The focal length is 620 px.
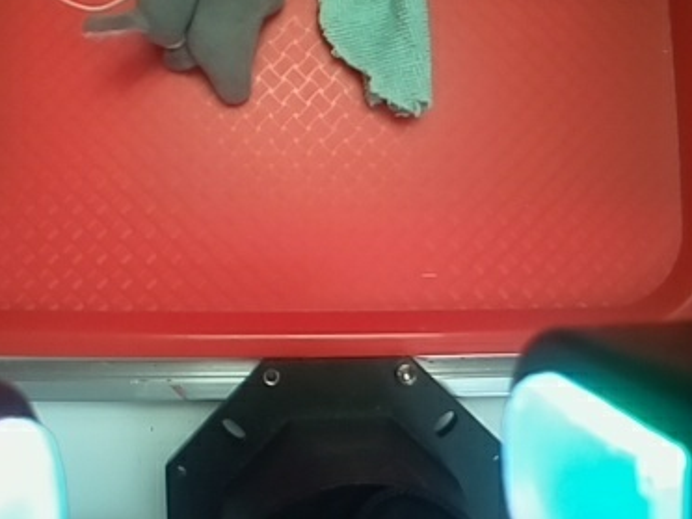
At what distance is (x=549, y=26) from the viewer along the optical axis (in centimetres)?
28.7

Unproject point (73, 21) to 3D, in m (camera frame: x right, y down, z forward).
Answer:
(-0.124, -0.108, 0.261)

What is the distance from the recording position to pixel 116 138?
26.5cm

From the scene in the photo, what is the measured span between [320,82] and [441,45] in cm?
5.9

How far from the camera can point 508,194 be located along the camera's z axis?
0.939ft

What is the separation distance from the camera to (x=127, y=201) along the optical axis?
0.266 meters

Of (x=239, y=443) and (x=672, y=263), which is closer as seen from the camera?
(x=239, y=443)

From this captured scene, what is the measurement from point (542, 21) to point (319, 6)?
0.106 metres

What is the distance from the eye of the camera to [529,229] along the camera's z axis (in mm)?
288

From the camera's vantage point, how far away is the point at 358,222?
278mm

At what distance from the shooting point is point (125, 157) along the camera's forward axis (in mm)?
265

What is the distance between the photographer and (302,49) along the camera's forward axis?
27.3 cm

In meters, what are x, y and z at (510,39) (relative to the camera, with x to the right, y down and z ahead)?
(0.078, -0.102, 0.285)

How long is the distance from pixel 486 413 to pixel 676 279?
0.108 meters

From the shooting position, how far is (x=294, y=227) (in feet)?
0.902

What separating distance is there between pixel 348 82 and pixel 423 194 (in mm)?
61

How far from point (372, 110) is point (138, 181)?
0.111 meters

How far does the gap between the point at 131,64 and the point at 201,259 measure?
95 millimetres

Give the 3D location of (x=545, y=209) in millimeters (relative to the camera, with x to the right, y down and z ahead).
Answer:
(92, -23, 288)
